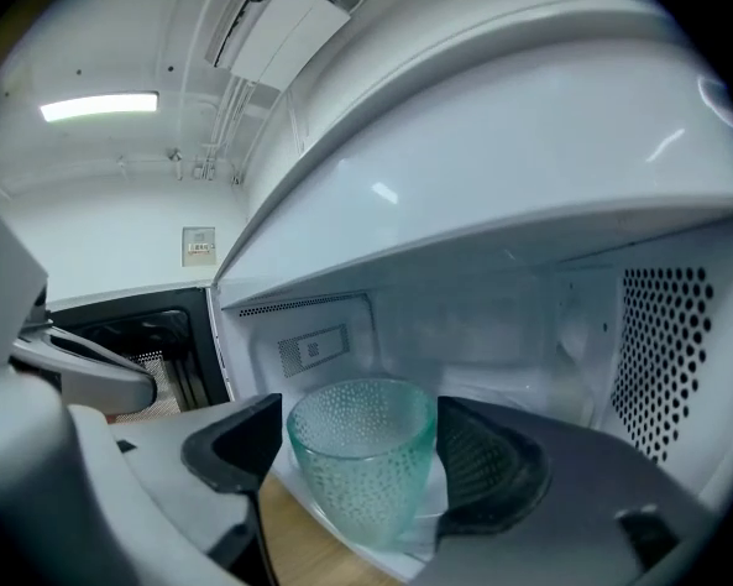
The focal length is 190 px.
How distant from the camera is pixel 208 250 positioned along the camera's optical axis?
6.615 feet

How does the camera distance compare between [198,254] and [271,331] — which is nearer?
[271,331]

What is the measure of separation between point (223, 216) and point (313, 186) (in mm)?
3115

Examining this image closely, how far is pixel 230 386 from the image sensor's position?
0.533ft

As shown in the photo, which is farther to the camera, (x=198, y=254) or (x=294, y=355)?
(x=198, y=254)

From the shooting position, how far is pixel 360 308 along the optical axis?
351mm

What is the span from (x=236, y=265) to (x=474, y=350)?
1.004 feet

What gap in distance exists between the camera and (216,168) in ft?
6.217

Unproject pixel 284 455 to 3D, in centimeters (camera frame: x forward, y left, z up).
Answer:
(15.7, 9.0, -18.2)

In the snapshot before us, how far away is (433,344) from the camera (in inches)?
11.71

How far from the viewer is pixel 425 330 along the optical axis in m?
0.305

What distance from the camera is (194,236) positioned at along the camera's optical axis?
188.0cm

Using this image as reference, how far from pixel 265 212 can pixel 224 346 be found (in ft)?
0.576

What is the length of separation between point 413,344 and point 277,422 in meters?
0.280

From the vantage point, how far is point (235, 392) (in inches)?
6.44

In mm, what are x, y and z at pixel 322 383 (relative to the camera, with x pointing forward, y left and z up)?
(277, 71, -147)

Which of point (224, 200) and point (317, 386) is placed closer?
point (317, 386)
